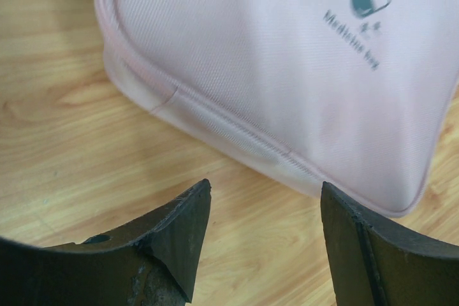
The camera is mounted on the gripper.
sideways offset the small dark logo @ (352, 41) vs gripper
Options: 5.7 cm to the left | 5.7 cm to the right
5.7 cm to the right
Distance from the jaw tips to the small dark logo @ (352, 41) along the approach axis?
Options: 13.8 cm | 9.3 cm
9.3 cm
